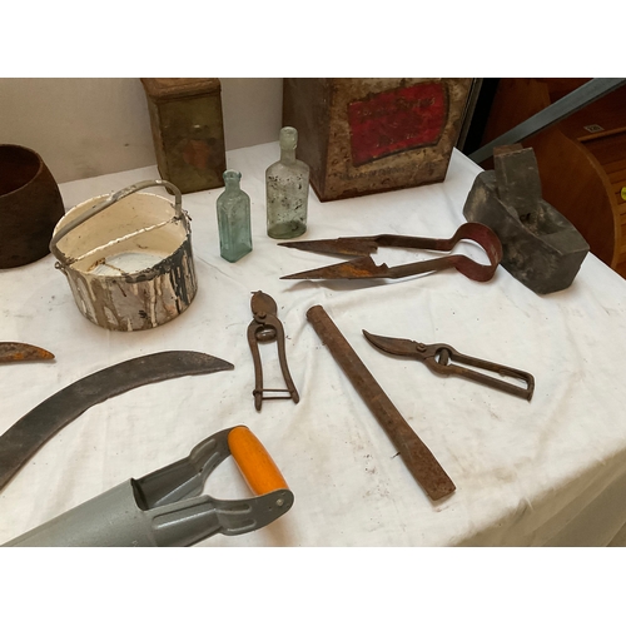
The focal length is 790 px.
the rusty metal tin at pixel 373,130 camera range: 1.31 metres
